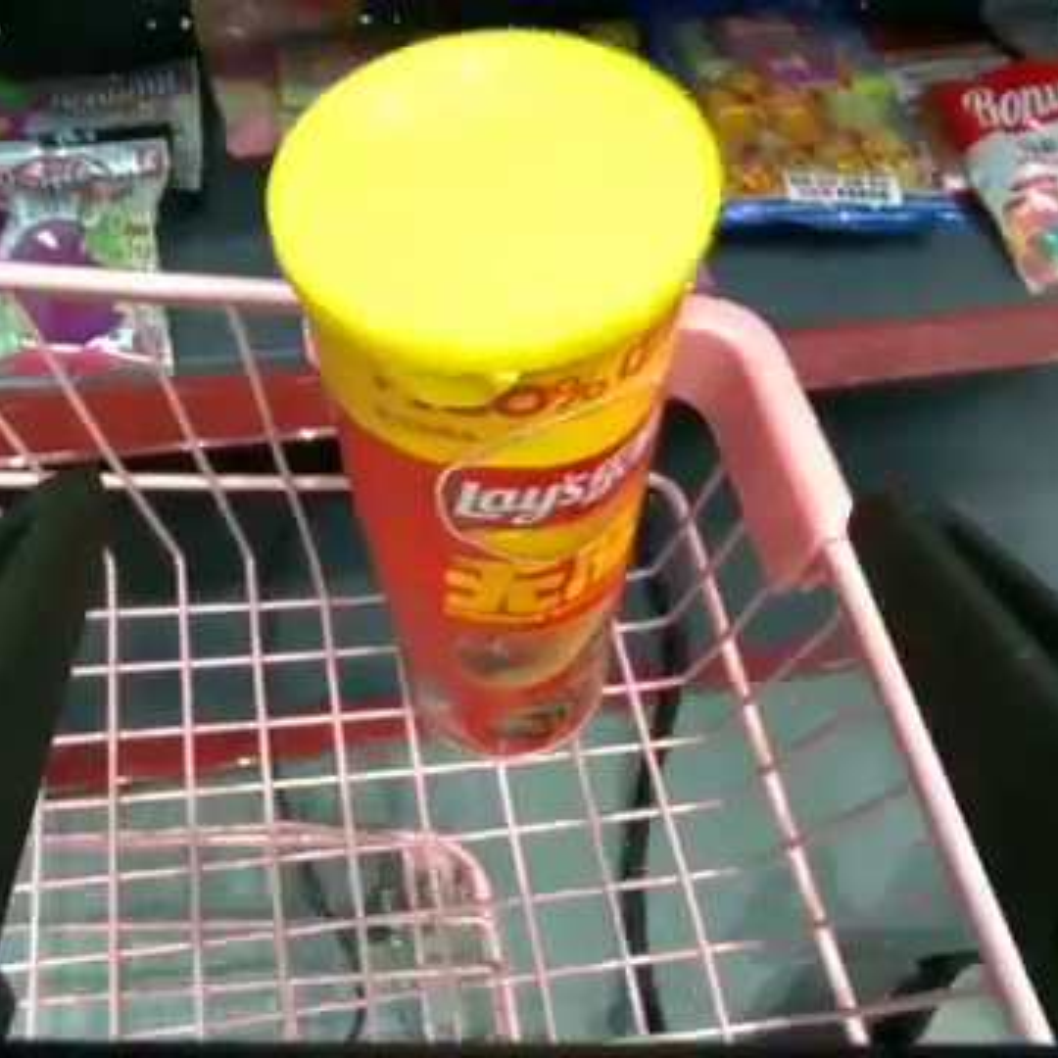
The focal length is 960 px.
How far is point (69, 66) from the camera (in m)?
0.62
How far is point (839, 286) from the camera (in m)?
0.58
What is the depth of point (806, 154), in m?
0.60
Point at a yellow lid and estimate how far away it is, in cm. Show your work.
Location: (495, 174)
Opposite edges: (279, 261), (711, 146)
Size in pixels = √((711 - 279)² + (261 - 146)²) = 447 px
Real size ≈ 7.1 cm
Depth = focal length × real size / size in pixels = 960 × 7.1 / 447 = 15.2 cm
